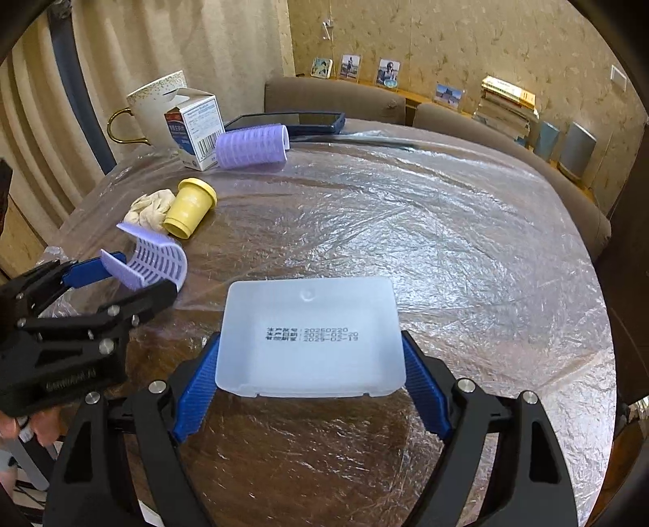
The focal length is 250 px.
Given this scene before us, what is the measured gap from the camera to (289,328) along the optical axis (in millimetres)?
102

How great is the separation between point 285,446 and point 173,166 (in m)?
0.317

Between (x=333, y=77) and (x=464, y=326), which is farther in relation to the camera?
(x=333, y=77)

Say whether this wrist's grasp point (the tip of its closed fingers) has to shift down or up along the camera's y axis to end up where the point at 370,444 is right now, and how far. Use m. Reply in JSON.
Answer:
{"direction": "down", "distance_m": 0.042}

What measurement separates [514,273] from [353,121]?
0.269 metres

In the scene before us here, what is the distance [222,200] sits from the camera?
20.2 centimetres

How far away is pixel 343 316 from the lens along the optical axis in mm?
104

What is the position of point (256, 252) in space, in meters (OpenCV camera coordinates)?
(-0.036, -0.014, 0.163)

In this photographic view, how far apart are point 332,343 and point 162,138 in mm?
365

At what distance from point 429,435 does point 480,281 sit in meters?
0.102

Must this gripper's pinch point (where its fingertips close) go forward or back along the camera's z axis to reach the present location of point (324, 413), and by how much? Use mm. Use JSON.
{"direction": "back", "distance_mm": 25}

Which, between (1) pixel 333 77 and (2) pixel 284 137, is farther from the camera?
(1) pixel 333 77

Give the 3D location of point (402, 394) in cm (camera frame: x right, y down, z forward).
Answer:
(4.4, 5.8, 10.6)

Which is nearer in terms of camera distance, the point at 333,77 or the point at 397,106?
the point at 397,106

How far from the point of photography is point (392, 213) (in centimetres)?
17.7

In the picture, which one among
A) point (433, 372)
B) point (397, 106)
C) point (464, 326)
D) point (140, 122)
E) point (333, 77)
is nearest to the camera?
point (433, 372)

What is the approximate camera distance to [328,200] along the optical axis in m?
0.190

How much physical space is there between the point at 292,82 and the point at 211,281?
1.437 m

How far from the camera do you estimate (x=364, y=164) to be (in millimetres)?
219

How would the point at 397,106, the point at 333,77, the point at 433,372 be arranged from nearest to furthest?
the point at 433,372 → the point at 397,106 → the point at 333,77

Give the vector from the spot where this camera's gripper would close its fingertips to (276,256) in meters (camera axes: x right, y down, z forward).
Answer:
(-0.024, -0.047, 0.031)

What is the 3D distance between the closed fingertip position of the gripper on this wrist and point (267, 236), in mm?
82

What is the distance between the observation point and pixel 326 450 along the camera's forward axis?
9.3 centimetres

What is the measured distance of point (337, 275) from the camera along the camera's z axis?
0.149 meters

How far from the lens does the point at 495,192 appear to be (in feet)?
0.627

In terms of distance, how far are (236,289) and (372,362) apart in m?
0.070

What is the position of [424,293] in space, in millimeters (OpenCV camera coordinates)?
(66, 12, 137)
